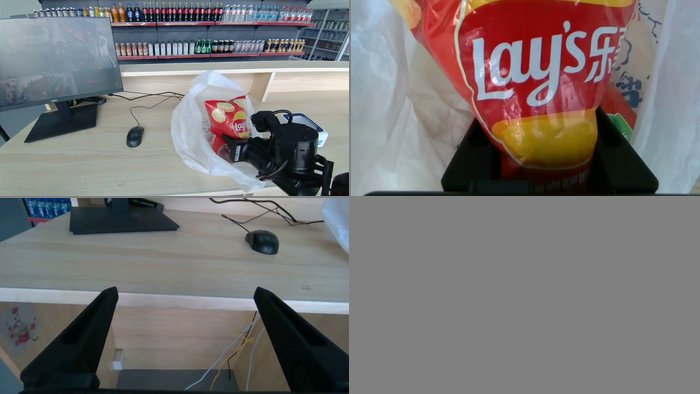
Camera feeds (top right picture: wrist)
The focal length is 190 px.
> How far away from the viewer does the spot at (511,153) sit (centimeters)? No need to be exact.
about 7 cm
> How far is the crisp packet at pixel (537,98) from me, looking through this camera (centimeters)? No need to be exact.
about 6 cm
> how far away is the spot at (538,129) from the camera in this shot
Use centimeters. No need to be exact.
about 7 cm
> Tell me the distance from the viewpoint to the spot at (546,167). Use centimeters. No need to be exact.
about 7 cm
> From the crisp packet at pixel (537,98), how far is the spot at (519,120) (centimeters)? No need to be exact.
about 1 cm
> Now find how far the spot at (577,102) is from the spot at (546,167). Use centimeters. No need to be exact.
about 3 cm
